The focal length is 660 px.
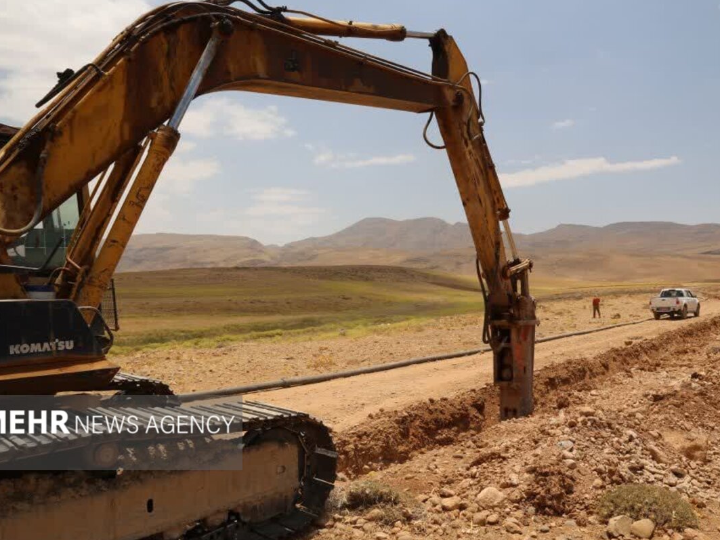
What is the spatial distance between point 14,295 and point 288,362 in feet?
39.8

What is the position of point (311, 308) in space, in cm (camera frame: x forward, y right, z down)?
(4781, -345, 278)

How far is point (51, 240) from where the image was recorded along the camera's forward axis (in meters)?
6.40

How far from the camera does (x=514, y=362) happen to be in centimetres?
963

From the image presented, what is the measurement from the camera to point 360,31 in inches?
332

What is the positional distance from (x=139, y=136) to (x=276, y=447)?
3.19 meters

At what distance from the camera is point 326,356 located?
18253mm

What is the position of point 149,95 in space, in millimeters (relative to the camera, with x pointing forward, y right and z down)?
(6166, -1947, -1610)

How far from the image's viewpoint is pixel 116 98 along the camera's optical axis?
5905 mm

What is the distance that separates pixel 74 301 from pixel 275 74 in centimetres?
321

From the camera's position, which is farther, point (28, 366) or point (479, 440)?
point (479, 440)

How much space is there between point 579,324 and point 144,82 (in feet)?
82.8

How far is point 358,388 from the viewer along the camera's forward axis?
13133mm

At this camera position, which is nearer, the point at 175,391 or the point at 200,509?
the point at 200,509

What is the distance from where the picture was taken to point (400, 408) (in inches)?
416

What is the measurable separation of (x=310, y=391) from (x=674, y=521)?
26.5ft

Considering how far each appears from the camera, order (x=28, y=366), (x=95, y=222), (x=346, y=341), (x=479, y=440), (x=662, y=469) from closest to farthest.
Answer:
(x=28, y=366) → (x=95, y=222) → (x=662, y=469) → (x=479, y=440) → (x=346, y=341)

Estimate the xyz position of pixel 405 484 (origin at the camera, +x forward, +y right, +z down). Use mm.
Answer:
(7716, 529, 2495)

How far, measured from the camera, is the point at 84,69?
19.4 ft

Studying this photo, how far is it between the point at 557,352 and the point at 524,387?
8.26m

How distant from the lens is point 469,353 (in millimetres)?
18443

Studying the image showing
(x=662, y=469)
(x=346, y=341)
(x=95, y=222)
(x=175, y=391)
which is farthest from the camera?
(x=346, y=341)

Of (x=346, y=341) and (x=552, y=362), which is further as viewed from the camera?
(x=346, y=341)
